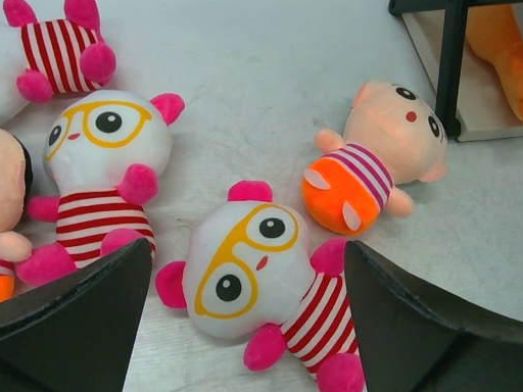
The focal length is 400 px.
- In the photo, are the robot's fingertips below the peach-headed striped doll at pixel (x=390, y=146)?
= yes
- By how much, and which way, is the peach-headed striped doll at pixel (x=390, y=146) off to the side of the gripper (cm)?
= 12.3 to the right
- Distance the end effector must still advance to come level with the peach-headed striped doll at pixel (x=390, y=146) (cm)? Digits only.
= 20.1
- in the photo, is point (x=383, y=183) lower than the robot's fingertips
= no
